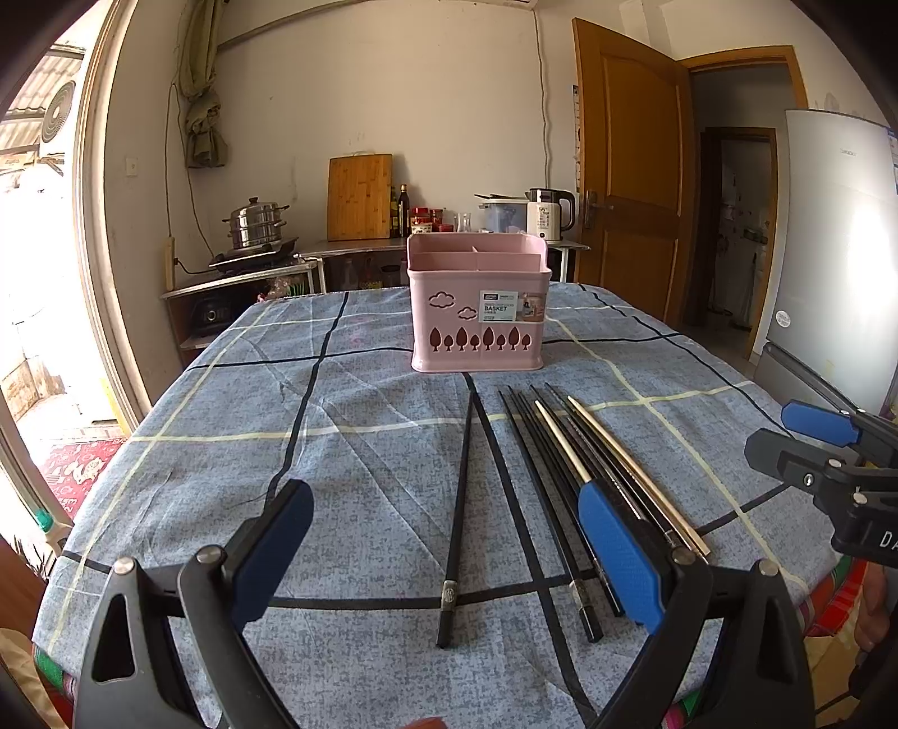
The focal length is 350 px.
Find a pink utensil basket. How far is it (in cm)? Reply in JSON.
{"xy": [477, 314], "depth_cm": 34.6}
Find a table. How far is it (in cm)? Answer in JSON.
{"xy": [364, 477], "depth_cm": 23.1}
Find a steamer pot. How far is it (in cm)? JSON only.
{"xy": [255, 225], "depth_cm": 116.8}
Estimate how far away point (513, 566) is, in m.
0.171
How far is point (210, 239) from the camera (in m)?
1.397
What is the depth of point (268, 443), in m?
0.261
